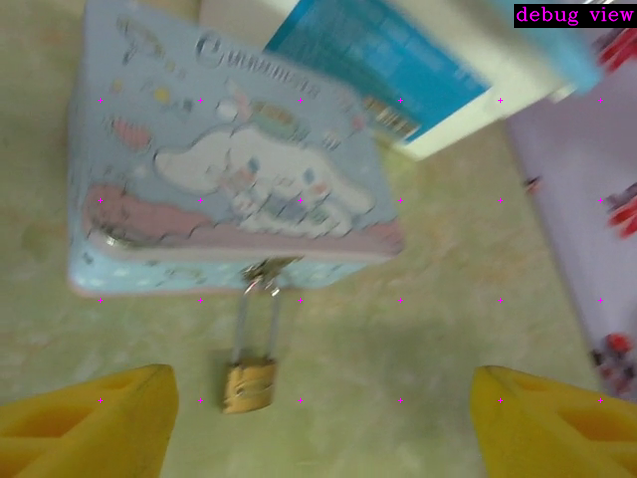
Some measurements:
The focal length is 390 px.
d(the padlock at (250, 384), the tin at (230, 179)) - 4.3 inches
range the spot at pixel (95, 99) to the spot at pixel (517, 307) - 18.9 inches
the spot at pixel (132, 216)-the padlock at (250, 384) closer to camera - The spot at pixel (132, 216)
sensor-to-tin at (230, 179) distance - 7.1 inches
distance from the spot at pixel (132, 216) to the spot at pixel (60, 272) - 3.0 inches
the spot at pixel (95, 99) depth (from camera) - 6.1 inches
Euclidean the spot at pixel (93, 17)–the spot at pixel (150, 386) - 6.5 inches
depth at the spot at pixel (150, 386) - 3.2 inches
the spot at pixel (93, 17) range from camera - 6.6 inches
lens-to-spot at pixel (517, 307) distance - 18.6 inches
